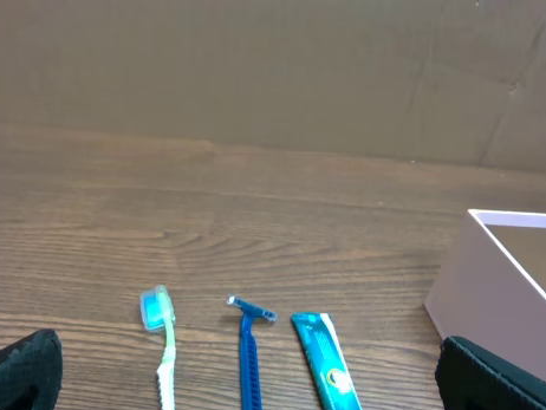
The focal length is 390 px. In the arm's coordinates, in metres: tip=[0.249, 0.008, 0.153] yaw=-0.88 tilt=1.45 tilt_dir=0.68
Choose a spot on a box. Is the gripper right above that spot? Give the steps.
Box: at (528, 294)
Where the gripper would land: below the image
Error right in the image ~ 0.179 m
Error up in the image ~ 0.109 m
Image right, in the arm's axes = (cos(yaw), sin(yaw)) = (cos(-0.88), sin(-0.88)) = (0.637, -0.771)
Image up, in the arm's axes = (-sin(yaw), cos(yaw)) = (0.771, 0.637)
Move = error right * image right + error up * image up = 0.179 * (0.637, -0.771) + 0.109 * (0.771, 0.637) = (0.198, -0.069) m
New position = tip + move = (0.249, 0.008) + (0.198, -0.069) = (0.447, -0.061) m
Distance to move = sqrt(0.198**2 + (-0.069)**2) = 0.210 m
Lined up (within 0.02 m)? 0.210 >= 0.02, so no
